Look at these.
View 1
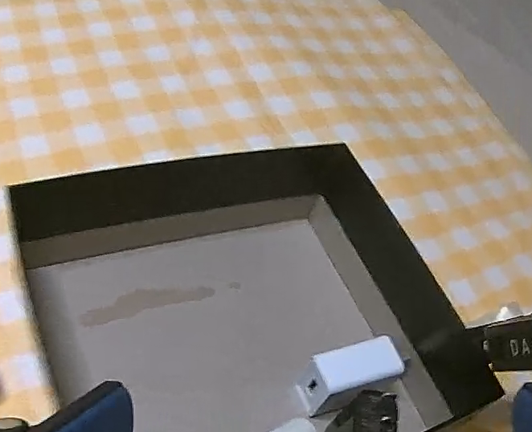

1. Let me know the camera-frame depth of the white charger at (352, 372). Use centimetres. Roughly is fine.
29 centimeters
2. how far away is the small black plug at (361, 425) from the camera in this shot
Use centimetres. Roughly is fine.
26 centimeters
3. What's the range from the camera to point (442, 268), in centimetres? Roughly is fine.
41 centimeters
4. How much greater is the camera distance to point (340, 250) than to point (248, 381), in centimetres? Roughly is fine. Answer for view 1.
6 centimeters
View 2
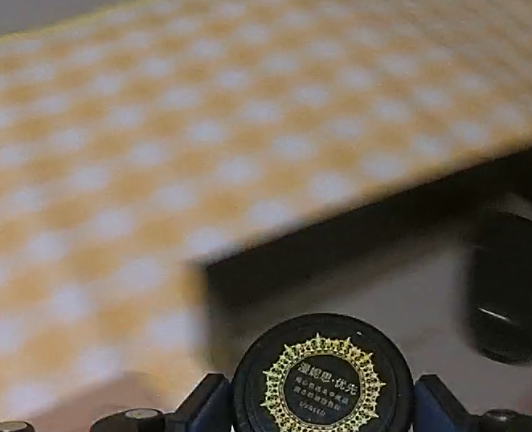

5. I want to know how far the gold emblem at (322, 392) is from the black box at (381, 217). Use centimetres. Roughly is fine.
13 centimeters
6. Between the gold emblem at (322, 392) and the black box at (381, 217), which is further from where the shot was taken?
the black box
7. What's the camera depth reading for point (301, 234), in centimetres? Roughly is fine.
24 centimeters
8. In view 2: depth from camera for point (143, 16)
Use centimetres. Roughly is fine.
45 centimeters
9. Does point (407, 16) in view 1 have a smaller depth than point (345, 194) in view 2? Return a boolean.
false
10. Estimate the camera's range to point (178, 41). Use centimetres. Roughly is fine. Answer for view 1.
49 centimeters
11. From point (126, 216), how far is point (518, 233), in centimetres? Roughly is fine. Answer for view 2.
21 centimeters
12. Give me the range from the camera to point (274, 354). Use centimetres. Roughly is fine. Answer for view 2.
15 centimeters
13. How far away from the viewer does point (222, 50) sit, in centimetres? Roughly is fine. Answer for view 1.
49 centimeters
